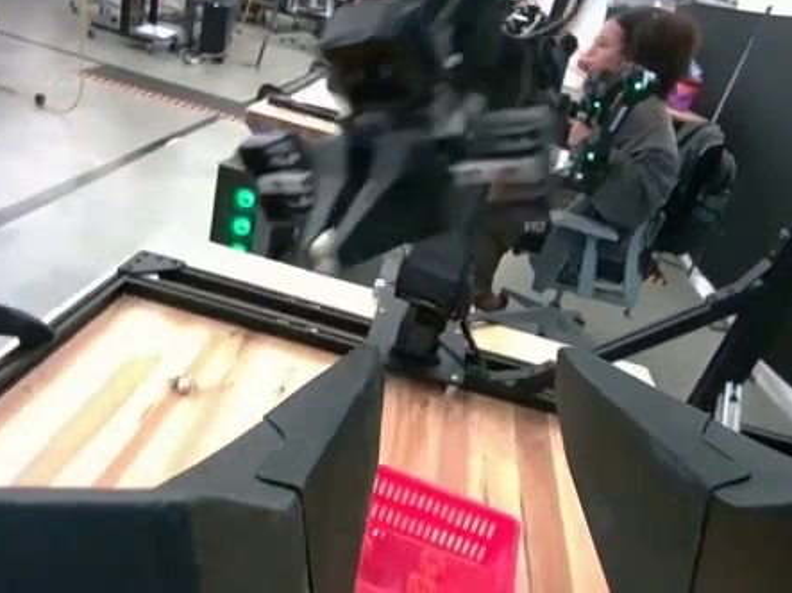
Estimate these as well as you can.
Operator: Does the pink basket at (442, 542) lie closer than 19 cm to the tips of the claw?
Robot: No
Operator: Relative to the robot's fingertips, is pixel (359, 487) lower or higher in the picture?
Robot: Lower
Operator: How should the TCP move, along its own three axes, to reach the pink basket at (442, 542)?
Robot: Right: 0.5 cm, down: 32.8 cm and forward: 29.1 cm
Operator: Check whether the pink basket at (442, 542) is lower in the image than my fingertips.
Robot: Yes
